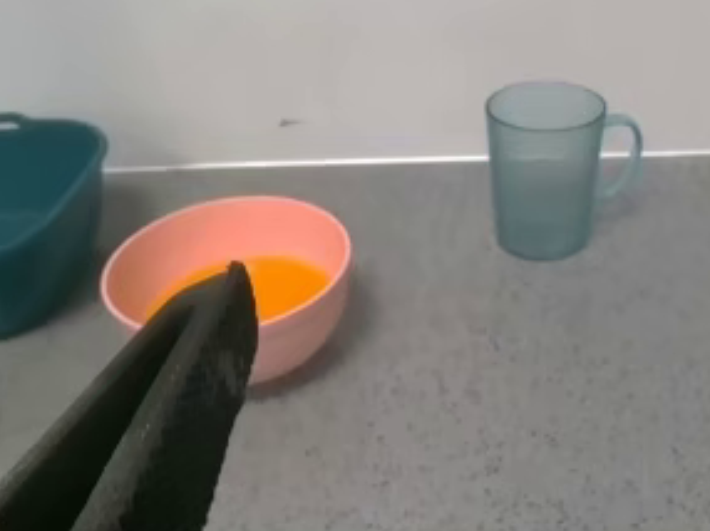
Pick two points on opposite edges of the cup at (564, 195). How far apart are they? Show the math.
Real size ≈ 12.4 cm
Edges: (564, 85), (564, 256)
Size in pixels = 256 − 85 = 171 px
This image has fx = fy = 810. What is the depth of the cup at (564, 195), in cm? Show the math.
Depth = focal length × real size / size in pixels = 810 × 12.4 / 171 = 58.7 cm
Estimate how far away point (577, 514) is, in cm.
42.2
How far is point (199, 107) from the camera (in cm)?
70.6
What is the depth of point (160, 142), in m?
0.72
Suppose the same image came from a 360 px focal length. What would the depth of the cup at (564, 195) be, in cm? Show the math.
Depth = focal length × real size / size in pixels = 360 × 12.4 / 171 = 26.1 cm
